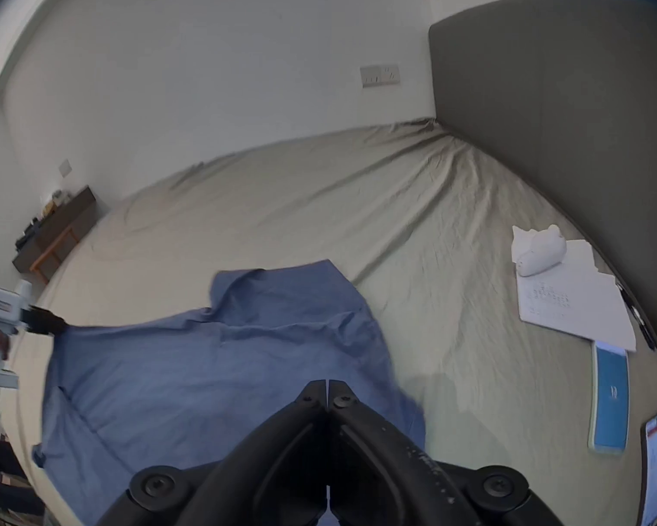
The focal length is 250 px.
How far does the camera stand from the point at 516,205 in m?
0.412

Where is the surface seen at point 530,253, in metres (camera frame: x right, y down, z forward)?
(0.293, -0.017, 0.279)

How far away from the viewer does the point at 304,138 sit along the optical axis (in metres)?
1.060

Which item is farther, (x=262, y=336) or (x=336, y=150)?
(x=336, y=150)

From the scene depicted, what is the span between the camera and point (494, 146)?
56.8cm

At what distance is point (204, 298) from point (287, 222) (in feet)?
0.739

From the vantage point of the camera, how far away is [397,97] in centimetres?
97.0

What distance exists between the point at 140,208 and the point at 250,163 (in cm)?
57.0

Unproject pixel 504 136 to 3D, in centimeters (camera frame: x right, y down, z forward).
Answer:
(47.4, -35.3, 50.1)

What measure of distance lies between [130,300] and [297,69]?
1.101m

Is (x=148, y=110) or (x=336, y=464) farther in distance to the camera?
(x=148, y=110)

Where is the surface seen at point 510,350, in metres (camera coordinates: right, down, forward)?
(0.207, 0.096, 0.216)

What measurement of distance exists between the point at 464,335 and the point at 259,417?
241 mm

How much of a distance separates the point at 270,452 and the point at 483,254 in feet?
1.258

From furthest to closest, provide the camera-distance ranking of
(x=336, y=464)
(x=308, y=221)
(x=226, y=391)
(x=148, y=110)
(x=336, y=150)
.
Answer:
1. (x=148, y=110)
2. (x=336, y=150)
3. (x=308, y=221)
4. (x=226, y=391)
5. (x=336, y=464)

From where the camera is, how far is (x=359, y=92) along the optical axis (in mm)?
963

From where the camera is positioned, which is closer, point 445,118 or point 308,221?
point 308,221

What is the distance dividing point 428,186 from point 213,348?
20.69 inches

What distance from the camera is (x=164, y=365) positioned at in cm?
28.0

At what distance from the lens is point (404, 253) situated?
14.49 inches

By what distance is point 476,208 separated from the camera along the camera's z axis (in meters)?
0.424

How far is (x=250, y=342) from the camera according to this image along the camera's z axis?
0.286 meters

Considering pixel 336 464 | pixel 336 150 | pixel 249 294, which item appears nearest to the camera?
pixel 336 464
